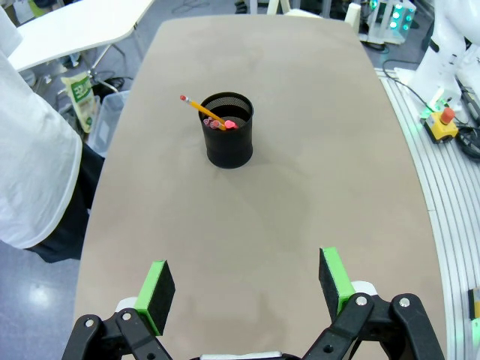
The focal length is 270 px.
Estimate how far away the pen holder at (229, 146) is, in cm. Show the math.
Physical size: about 12.6 cm
Edge pixels: (226, 92), (226, 168)
Size in pixels = 168 - 92 = 76 px
Depth = focal length * physical size / size in pixels = 270 * 12.6 / 76 = 44.8 cm
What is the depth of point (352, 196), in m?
0.430
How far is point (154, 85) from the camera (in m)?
0.577
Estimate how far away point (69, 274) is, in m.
1.276
